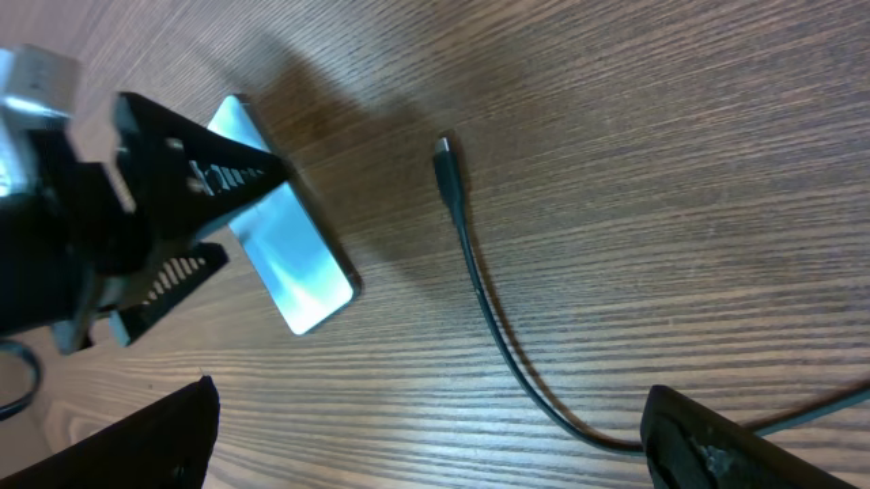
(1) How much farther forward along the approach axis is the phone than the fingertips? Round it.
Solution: 17 centimeters
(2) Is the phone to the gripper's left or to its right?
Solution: left
